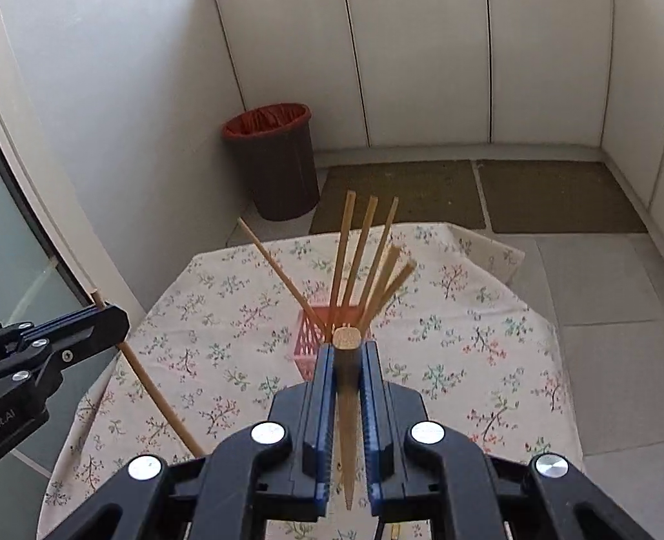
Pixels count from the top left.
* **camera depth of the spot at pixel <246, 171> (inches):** 43.6
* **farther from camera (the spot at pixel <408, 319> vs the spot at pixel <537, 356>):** spot at pixel <408, 319>
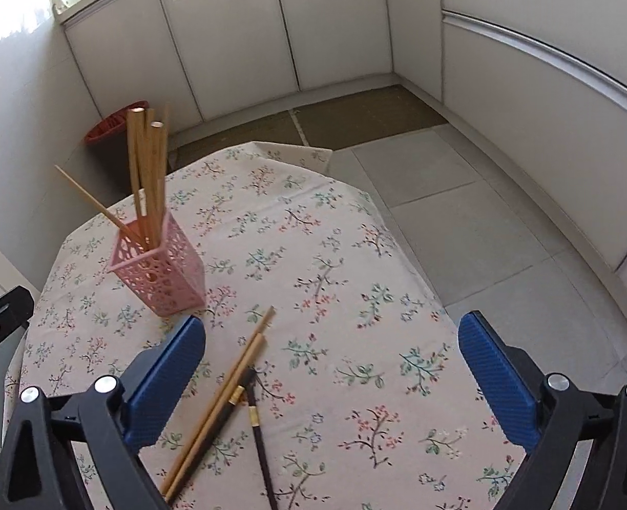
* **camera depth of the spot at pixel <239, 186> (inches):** 19.0
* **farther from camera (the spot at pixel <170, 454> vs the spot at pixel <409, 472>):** spot at pixel <170, 454>
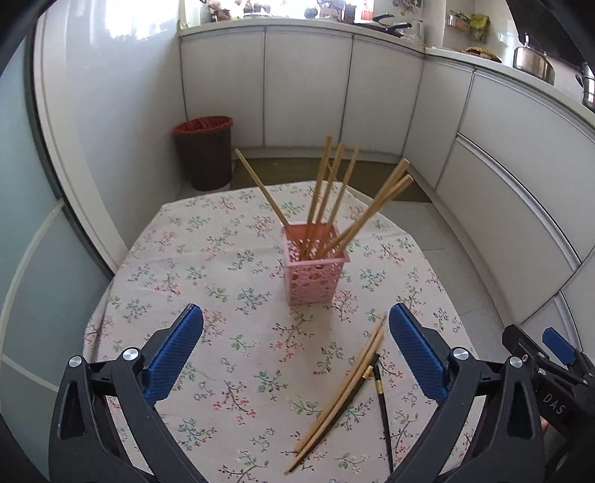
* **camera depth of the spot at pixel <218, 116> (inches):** 36.1
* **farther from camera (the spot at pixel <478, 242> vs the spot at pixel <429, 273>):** spot at pixel <478, 242>
